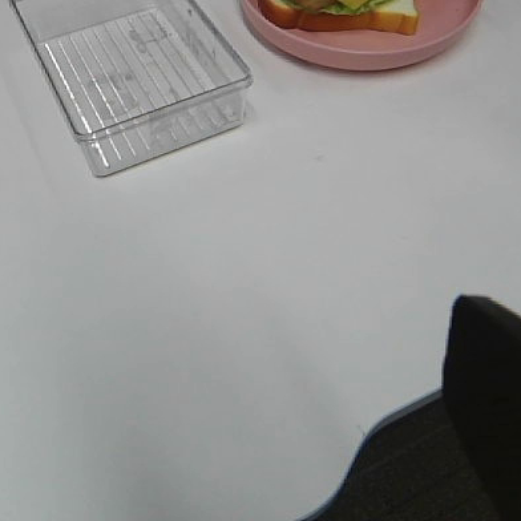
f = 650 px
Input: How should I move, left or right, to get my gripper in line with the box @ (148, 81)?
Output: Going by the photo, left.
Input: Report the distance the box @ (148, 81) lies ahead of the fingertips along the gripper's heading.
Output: Approximately 16.9 inches.
